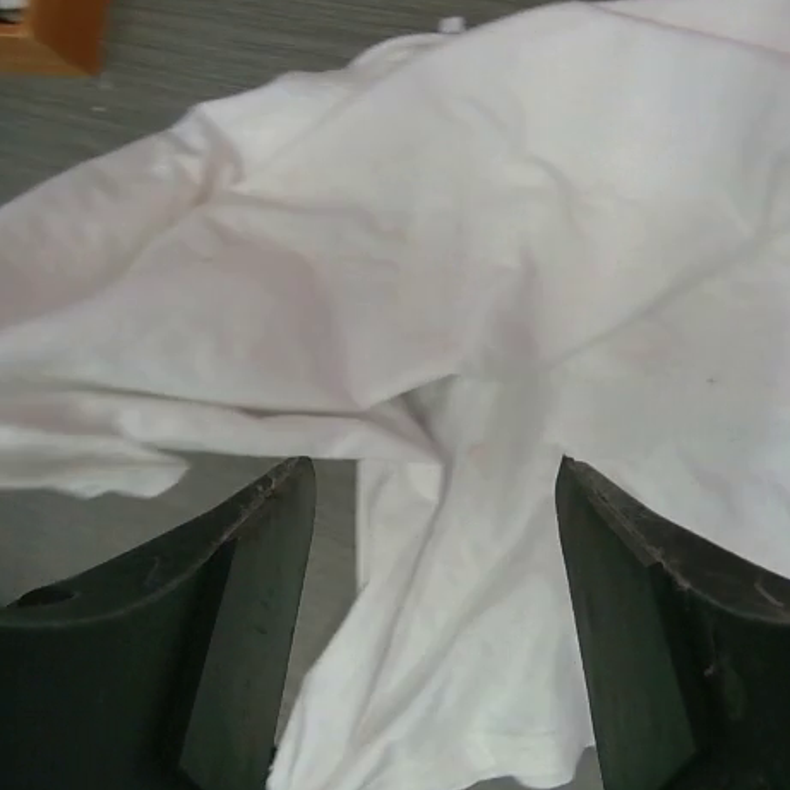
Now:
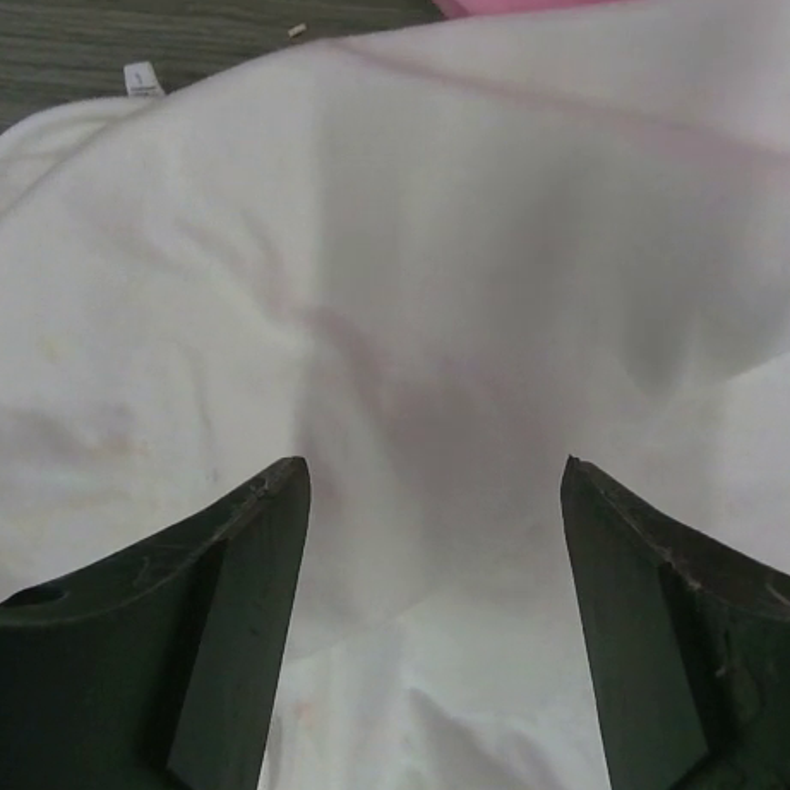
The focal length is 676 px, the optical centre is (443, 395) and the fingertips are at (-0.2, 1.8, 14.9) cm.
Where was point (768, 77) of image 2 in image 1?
out of view
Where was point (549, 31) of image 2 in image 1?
[710, 2]
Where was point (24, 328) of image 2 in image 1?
[371, 154]
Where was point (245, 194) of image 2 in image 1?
[512, 87]
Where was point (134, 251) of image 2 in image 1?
[440, 115]
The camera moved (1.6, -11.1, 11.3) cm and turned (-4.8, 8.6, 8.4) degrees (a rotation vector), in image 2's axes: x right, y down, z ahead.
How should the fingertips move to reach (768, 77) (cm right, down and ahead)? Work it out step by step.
Same point in image 1: out of view, so can't triangulate
Estimated depth ~ 15.5 cm
Right of the camera ~ 7.6 cm
Down from the camera ~ -7.4 cm
Offset = (right, down, depth) - fingertips = (7.6, -7.4, 15.5) - (-0.2, 1.8, 14.9) = (7.8, -9.2, 0.6) cm
If I closed now, would that point be between the fingertips? no
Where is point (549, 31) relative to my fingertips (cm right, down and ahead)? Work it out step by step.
Same point in image 1: (710, 2)
Lens distortion: small
With the camera's turn undone = (710, 2) rotated by (4.8, -8.6, -8.4) degrees = (546, -88)
Shift in y = -88 - 31 = -119 px
Pixels from centre = -88 - 395 = -483 px
Depth = (focal length * move down - pixels from centre * move ahead) / shift = (676 * (-11.1) - (-483) * 11.3) / (-119) = (-7503.6 - (-5457.9)) / (-119) = -2045.7 / (-119) = 17.2 cm
Right of the camera = (x - centre x) * depth / focal length = (549 - 443) * 17.2 / 676 = 2.7 cm
Down from the camera = (y - centre y) * depth / focal length = (31 - 395) * 17.2 / 676 = -9.3 cm
Offset = (right, down, depth) - fingertips = (2.7, -9.3, 17.2) - (-0.2, 1.8, 14.9) = (2.9, -11.1, 2.3) cm
If I closed now, would that point be between the fingertips? no
